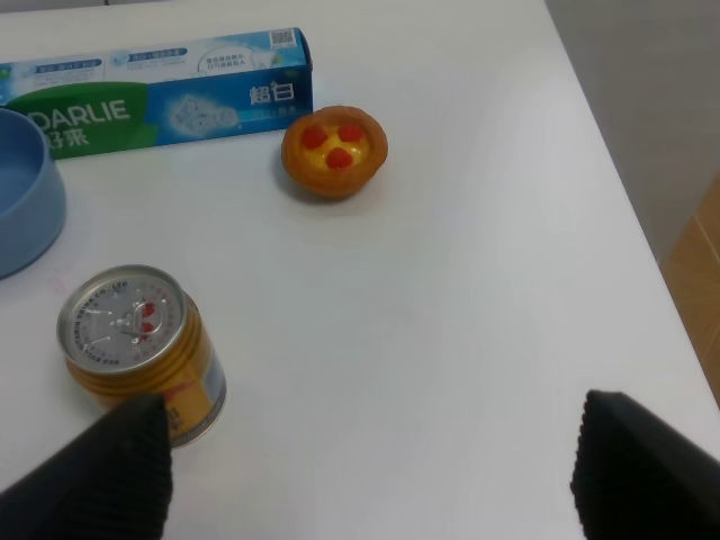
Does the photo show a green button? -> No
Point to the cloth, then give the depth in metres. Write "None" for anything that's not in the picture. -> None
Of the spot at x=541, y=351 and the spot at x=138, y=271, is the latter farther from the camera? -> No
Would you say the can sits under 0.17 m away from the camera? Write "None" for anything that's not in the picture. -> No
